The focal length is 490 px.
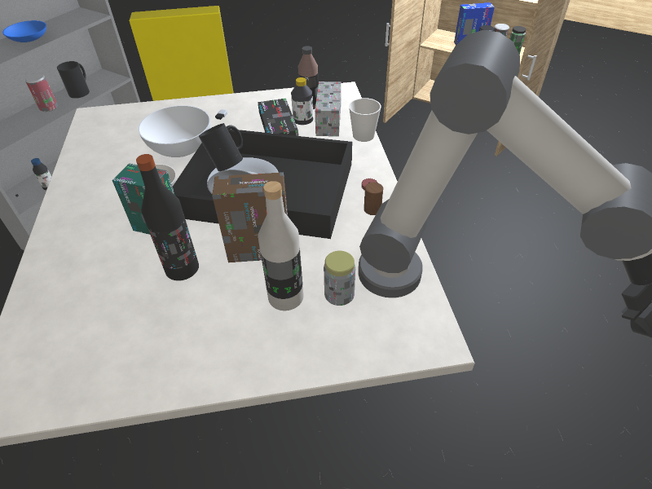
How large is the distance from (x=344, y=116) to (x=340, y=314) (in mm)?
766

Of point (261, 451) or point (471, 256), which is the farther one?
point (471, 256)

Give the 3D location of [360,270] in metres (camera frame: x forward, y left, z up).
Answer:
(1.047, -0.075, -0.055)

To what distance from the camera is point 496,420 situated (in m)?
1.490

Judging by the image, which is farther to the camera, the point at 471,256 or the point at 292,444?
the point at 471,256

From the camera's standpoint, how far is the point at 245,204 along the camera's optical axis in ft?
3.250

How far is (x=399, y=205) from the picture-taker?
88.5cm

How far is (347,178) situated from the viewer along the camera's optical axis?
1.317 meters

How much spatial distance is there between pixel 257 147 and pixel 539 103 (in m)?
0.845

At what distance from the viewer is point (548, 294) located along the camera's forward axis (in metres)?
1.822

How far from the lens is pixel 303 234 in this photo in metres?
1.168

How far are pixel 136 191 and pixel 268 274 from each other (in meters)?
0.379

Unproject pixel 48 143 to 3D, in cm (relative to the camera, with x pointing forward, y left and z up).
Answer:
(196.8, 112.2, 40.7)

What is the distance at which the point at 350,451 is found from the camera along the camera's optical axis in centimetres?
143.2

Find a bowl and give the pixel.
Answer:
(174, 129)

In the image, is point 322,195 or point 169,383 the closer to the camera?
point 169,383

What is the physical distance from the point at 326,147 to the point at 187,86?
58.50 inches

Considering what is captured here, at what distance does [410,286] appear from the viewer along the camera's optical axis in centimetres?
101.9

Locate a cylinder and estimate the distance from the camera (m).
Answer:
(372,198), 1.175 m

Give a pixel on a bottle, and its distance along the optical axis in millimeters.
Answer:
(280, 253), 890 millimeters
